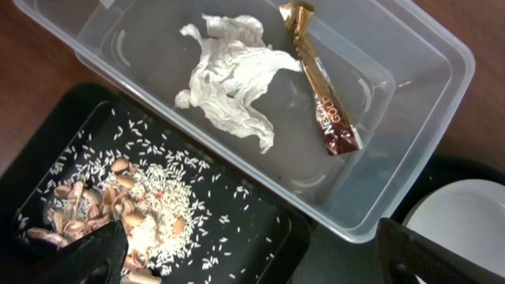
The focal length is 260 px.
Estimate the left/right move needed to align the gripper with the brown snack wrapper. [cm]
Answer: Just about 9.5 cm to the right.
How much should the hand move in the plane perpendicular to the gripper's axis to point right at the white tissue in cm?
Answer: Shift 1.4 cm to the left and 2.9 cm up.
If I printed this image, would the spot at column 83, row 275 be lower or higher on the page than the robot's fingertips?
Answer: The spot at column 83, row 275 is lower in the image.
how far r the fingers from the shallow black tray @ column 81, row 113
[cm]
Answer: Around 25.3 cm to the shallow black tray @ column 81, row 113.
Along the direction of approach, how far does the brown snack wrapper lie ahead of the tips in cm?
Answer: Estimated 17.3 cm.
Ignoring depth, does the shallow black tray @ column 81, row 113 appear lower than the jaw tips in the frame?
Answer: No.
